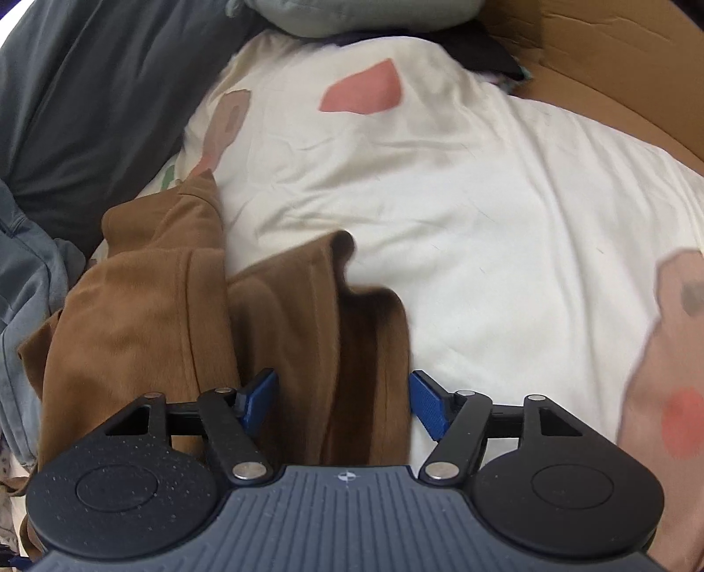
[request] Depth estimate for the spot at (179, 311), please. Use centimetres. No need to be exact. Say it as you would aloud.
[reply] fifteen centimetres
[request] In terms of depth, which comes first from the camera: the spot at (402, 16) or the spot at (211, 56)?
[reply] the spot at (402, 16)
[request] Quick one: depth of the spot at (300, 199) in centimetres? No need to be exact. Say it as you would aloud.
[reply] twenty-four centimetres
